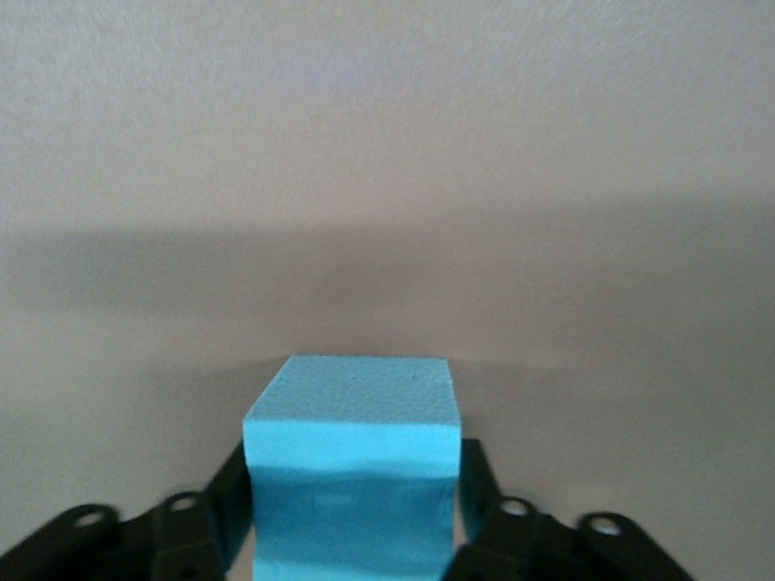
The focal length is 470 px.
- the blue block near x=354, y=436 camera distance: 118 mm.
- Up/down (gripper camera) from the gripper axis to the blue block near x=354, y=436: Up.
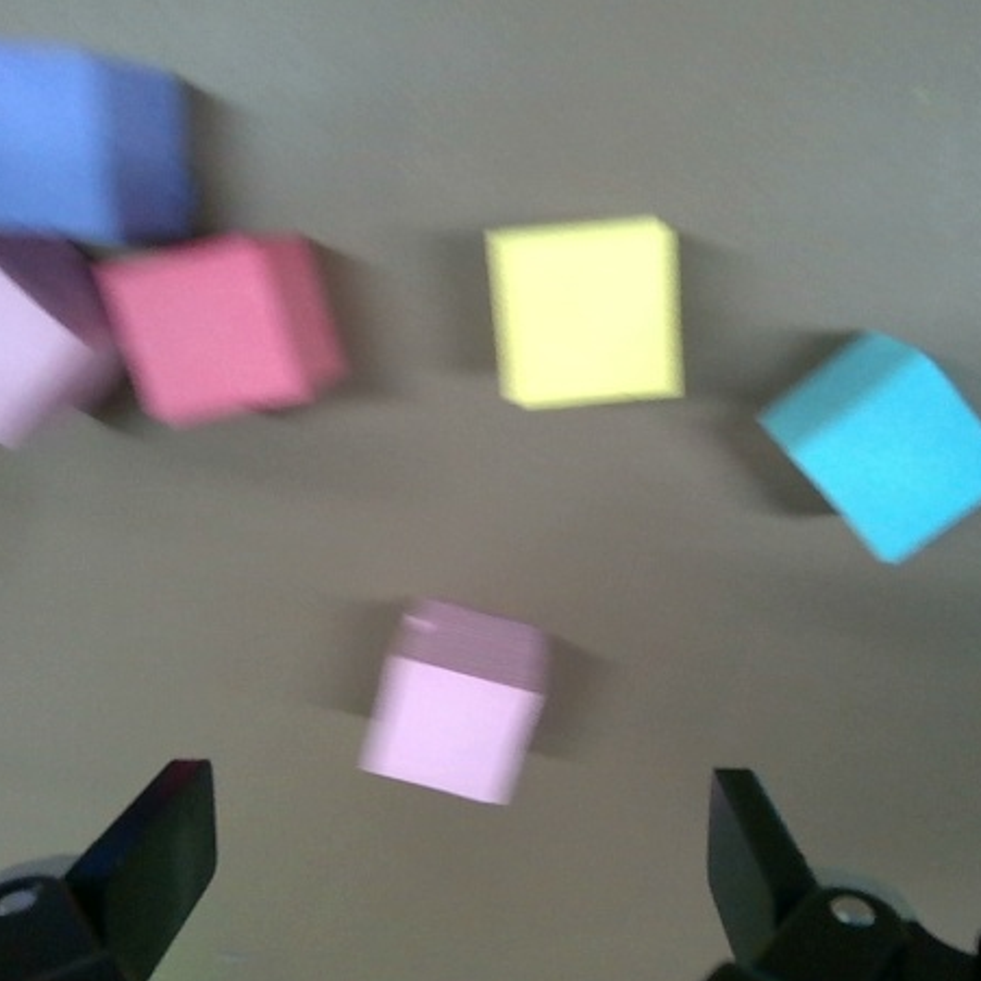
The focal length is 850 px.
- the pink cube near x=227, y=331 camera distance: 315 mm.
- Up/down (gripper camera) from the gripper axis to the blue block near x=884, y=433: Up.
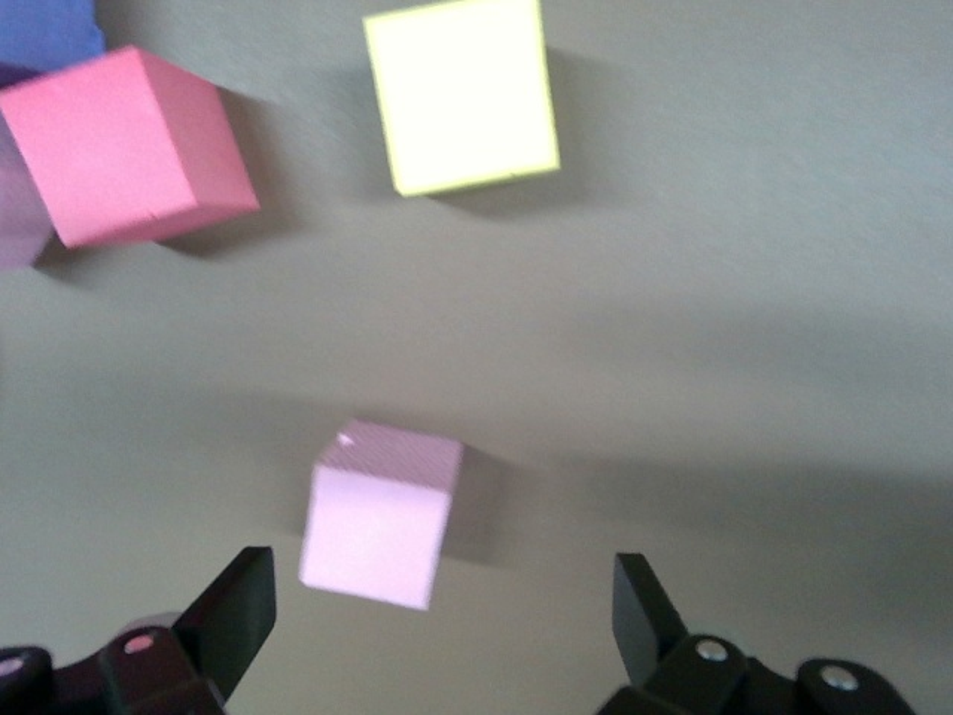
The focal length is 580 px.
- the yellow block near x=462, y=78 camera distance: 203 mm.
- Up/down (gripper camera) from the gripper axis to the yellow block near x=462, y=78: Up.
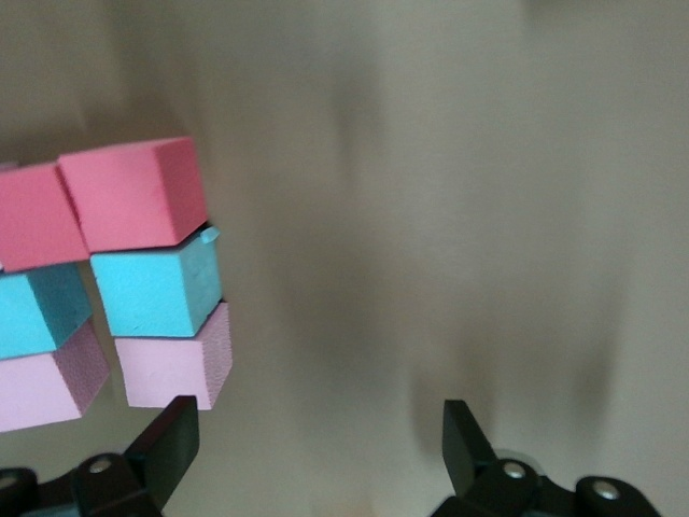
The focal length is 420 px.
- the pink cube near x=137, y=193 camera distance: 247 mm.
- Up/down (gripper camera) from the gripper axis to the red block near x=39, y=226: Up.
